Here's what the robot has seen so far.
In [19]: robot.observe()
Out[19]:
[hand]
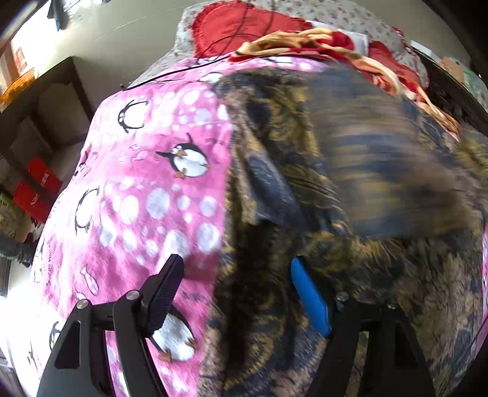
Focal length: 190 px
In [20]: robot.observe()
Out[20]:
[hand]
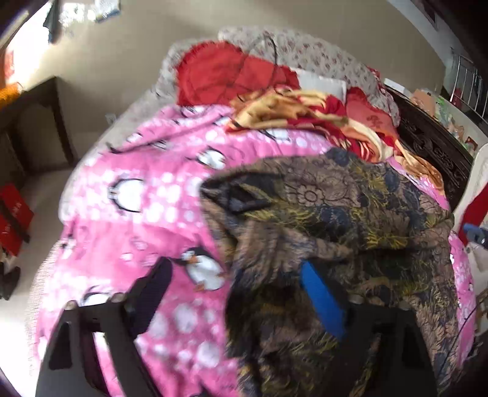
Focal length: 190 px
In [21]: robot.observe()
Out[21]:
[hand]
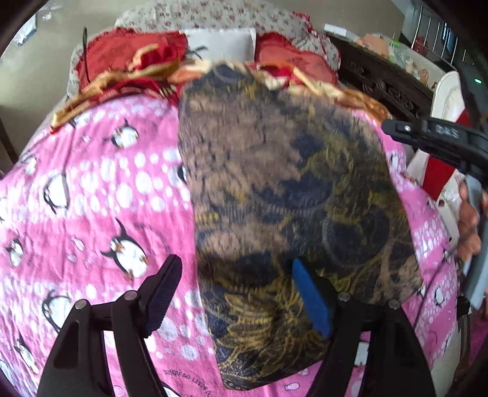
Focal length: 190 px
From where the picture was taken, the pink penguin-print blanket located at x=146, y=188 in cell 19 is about 5 in away.
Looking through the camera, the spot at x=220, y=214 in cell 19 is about 5 in away.
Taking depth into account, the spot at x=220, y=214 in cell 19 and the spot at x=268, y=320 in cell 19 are 3 in apart.
